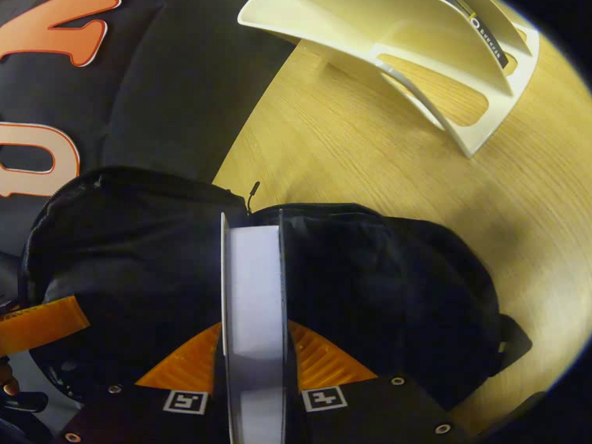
Looking at this photo, what's the depth of pixel column 42, row 127 (centimeters)? Round it. 30 cm
depth from camera for pixel column 384, row 50
Give it in centimeters. Round it. 25 cm
How big is the depth gap between pixel column 213, row 115 and pixel column 291, row 104 (centimeters)? Round it. 10 cm
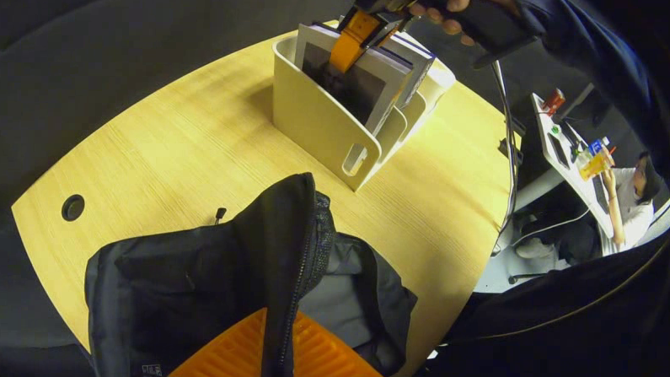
Looking at this photo, what's the depth of pixel column 104, row 304 (centimeters)? Round it. 21 cm
depth from camera for pixel column 308, row 225
Give it in centimeters. Round it. 14 cm
How big is the depth gap between pixel column 393, row 185 and pixel column 383, row 334 (centimeters)? Round it. 17 cm
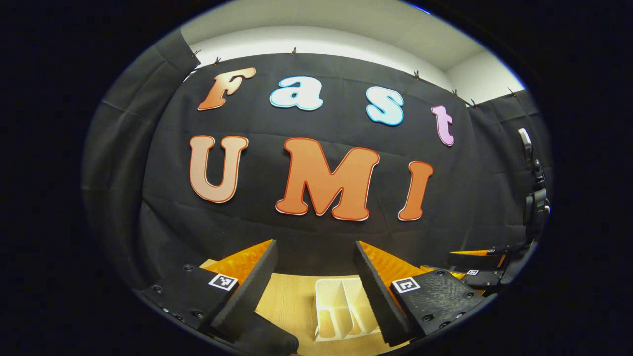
Looking at this photo, what's the depth of pixel column 382, row 262 (centimeters)? Round it. 9 cm
depth from camera for pixel column 291, row 266
Give it in centimeters. Round it. 61 cm
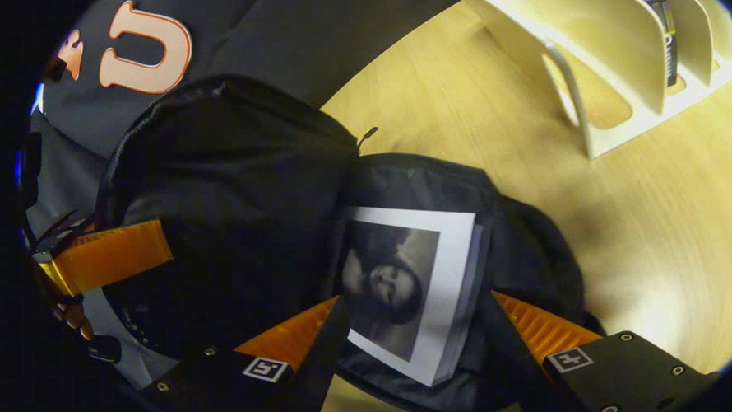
Looking at this photo, what's the depth of pixel column 436, row 18 (centimeters)? Round it. 41 cm
depth from camera for pixel column 488, row 93
Give it in centimeters. Round it. 27 cm
